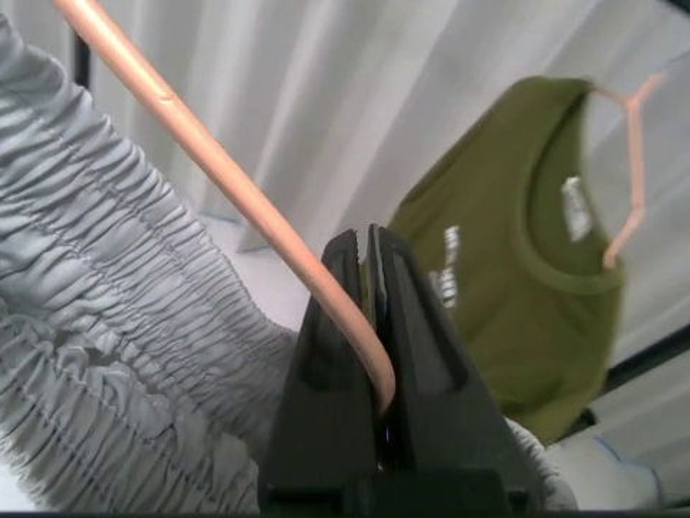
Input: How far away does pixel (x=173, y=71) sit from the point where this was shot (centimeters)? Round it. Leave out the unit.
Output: 120
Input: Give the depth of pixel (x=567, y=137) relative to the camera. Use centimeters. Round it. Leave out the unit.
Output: 40
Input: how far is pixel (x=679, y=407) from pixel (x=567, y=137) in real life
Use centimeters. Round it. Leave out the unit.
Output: 125
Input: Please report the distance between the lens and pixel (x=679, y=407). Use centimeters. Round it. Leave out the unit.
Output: 128
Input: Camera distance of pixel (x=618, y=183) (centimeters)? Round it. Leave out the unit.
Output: 99
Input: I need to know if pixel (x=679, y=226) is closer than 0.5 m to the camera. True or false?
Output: False.
